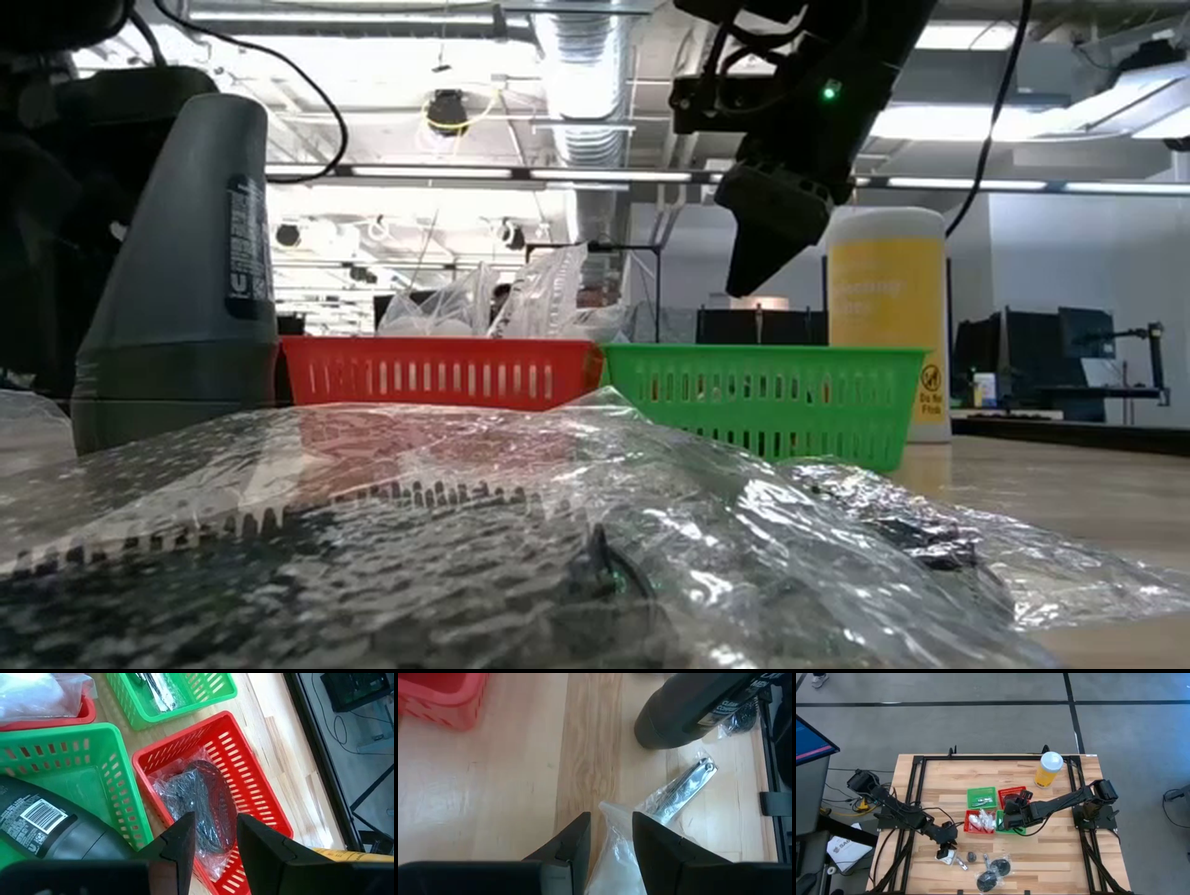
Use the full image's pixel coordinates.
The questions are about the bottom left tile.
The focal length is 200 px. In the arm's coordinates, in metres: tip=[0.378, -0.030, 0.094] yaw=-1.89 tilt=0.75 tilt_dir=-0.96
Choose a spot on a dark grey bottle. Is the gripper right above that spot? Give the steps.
Dark grey bottle: pixel (50, 834)
Going straight down, the gripper lands at: (155, 824)
Error right in the image ≈ -0.082 m
Error up in the image ≈ -0.008 m
Image right, in the arm's axes = (cos(yaw), sin(yaw)) = (cos(-1.89), sin(-1.89)) = (-0.314, -0.949)
Image up, in the arm's axes = (-sin(yaw), cos(yaw)) = (0.949, -0.314)
Move = error right * image right + error up * image up = -0.082 * (-0.314, -0.949) + (-0.008) * (0.949, -0.314) = (0.018, 0.080) m
Goal = tip + move = (0.378, -0.030) + (0.018, 0.080) = (0.396, 0.050) m
Distance to move = sqrt(0.018^2 + 0.080^2) = 0.082 m
Lined up (within 0.02 m)? 0.082 >= 0.02, so no
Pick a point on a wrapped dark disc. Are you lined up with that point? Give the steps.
Wrapped dark disc: pixel (200, 799)
Going straight down, the gripper lands at: (155, 824)
Error right in the image ≈ 0.027 m
Error up in the image ≈ 0.023 m
Image right, in the arm's axes = (cos(yaw), sin(yaw)) = (cos(-1.89), sin(-1.89)) = (-0.314, -0.949)
Image up, in the arm's axes = (-sin(yaw), cos(yaw)) = (0.949, -0.314)
Move = error right * image right + error up * image up = 0.027 * (-0.314, -0.949) + 0.023 * (0.949, -0.314) = (0.013, -0.033) m
Goal = tip + move = (0.378, -0.030) + (0.013, -0.033) = (0.391, -0.063) m
Distance to move = sqrt(0.013^2 + (-0.033)^2) = 0.035 m
Lined up (within 0.02 m)? 0.035 >= 0.02, so no
